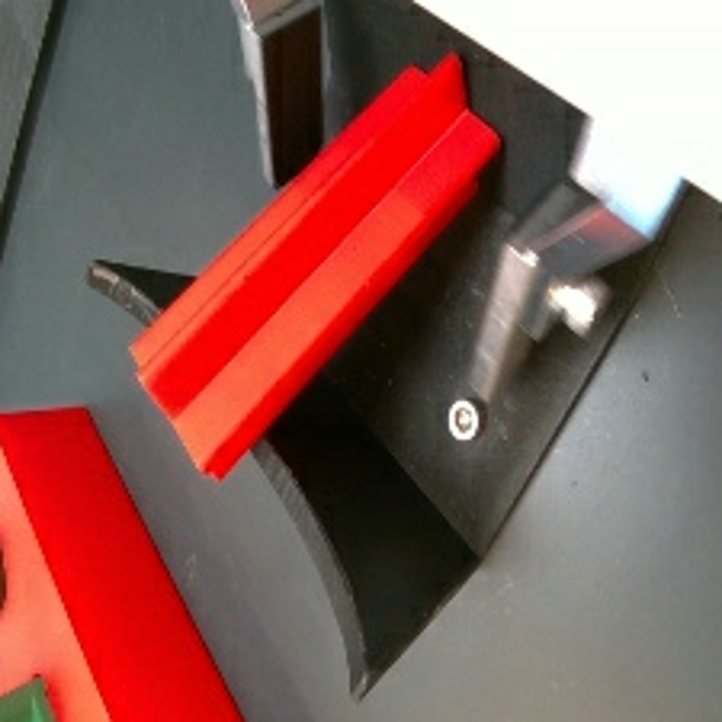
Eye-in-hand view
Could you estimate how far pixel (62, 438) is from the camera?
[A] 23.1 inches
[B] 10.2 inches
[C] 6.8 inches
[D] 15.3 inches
B

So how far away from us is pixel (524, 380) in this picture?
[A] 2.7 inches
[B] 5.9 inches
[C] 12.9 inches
B

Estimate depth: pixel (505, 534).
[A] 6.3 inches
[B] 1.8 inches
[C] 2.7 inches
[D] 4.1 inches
A

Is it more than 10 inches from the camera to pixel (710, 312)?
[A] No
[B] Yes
A

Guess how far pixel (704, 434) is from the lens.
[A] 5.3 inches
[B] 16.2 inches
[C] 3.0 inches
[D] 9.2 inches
A

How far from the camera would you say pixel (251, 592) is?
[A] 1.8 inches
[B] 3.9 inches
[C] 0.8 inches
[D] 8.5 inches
D

